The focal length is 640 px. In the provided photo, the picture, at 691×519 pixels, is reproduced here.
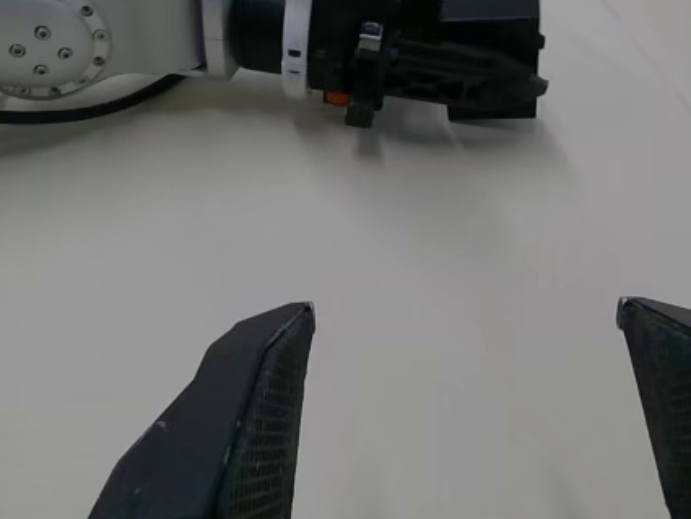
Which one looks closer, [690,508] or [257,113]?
[690,508]

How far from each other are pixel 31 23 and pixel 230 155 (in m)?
0.09

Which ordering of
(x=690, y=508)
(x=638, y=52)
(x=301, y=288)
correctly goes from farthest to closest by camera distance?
(x=638, y=52), (x=301, y=288), (x=690, y=508)

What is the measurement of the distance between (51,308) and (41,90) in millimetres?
104

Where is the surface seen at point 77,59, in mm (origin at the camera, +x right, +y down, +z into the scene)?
(-109, -82, 273)

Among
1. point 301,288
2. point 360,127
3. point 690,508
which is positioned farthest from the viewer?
point 360,127

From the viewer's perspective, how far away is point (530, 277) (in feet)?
0.83

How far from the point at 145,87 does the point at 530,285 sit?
19.9 centimetres

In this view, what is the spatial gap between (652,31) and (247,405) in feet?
1.40

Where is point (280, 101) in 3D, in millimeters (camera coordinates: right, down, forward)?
(-31, -77, 317)

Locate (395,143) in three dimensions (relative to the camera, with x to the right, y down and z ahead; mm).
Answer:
(24, -55, 304)

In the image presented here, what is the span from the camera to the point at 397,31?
276 millimetres

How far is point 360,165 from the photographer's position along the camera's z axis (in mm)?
292

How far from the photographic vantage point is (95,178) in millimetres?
273

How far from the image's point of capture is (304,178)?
0.28 meters

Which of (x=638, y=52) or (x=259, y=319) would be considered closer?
(x=259, y=319)

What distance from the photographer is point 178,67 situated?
0.951 feet

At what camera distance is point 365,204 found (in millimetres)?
276

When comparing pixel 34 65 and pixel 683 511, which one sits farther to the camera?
pixel 34 65

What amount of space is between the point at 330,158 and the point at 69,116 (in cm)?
11.6

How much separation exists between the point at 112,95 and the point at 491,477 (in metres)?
0.24

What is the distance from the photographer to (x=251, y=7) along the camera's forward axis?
10.95 inches

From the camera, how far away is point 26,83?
0.28 m
